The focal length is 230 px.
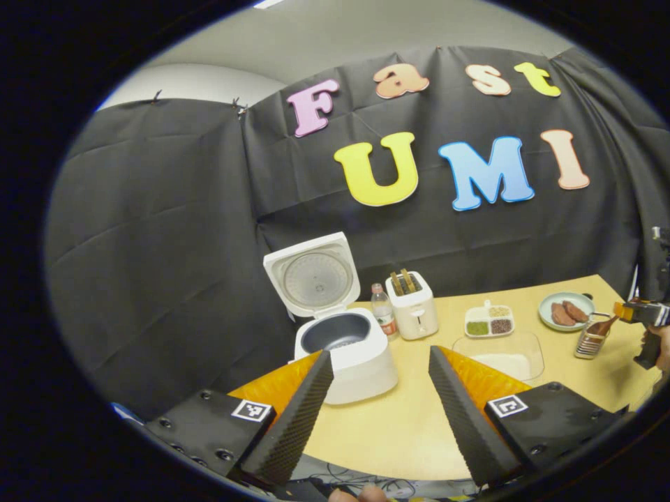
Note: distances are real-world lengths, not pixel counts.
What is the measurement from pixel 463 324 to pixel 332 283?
0.48 meters

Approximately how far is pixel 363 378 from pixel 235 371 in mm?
730

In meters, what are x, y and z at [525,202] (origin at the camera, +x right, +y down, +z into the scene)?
(0.750, -0.233, 0.629)

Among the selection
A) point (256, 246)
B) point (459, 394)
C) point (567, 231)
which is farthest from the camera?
point (256, 246)

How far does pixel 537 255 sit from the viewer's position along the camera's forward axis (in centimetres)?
66.1

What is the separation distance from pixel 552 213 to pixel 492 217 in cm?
29.4

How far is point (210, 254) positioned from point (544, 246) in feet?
4.86

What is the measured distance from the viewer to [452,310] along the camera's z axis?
29.05 inches

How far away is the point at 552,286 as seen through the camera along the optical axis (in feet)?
1.86

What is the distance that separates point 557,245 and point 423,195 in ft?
2.20

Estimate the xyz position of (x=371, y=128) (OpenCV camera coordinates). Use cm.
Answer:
(13.5, -61.6, 84.0)

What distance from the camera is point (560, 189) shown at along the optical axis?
1.690 feet

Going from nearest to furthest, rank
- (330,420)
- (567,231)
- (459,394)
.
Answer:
1. (459,394)
2. (330,420)
3. (567,231)

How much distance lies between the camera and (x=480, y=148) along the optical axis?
65.3cm

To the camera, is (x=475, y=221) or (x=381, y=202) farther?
(x=381, y=202)

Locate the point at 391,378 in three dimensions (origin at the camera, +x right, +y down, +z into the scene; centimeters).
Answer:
(12.1, 35.5, 44.6)

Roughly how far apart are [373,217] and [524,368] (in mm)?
865

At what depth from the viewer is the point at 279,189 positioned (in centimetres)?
111.4

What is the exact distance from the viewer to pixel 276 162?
109.0cm

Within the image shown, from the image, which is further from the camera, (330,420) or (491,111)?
(491,111)

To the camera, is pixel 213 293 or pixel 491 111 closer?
pixel 491 111

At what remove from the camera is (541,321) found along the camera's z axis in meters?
0.45

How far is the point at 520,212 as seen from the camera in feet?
2.15
